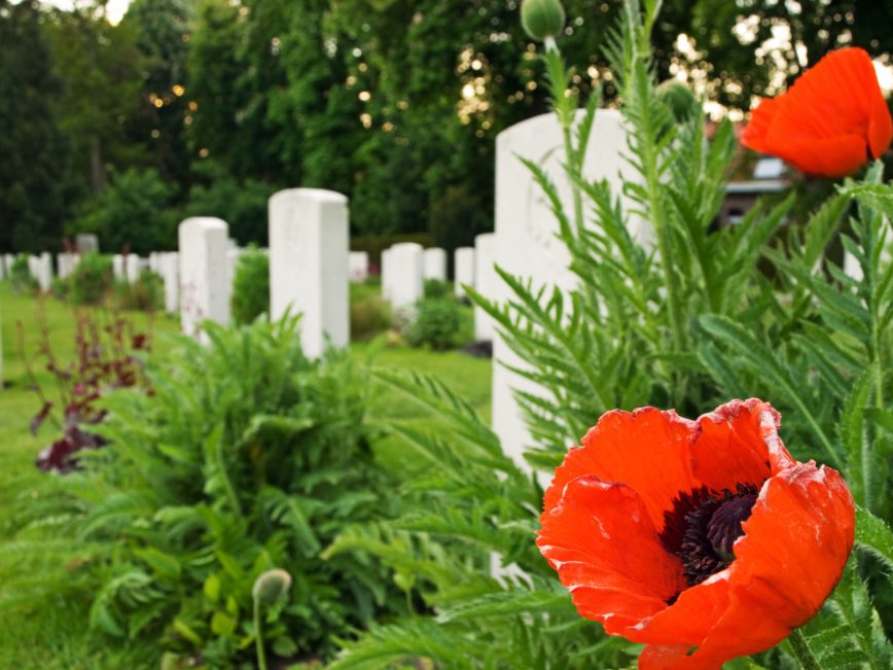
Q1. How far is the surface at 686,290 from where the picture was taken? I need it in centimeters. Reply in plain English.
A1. The range from the camera to the surface at 686,290 is 203.4 centimeters.

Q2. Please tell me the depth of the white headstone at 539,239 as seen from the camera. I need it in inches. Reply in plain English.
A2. The distance from the camera to the white headstone at 539,239 is 132.4 inches.

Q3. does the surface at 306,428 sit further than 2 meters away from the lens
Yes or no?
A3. yes

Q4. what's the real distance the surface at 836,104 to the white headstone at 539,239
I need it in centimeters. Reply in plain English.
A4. Straight-line distance, the surface at 836,104 to the white headstone at 539,239: 159.9 centimeters.

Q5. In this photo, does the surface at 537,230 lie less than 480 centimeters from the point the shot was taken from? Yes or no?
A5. yes

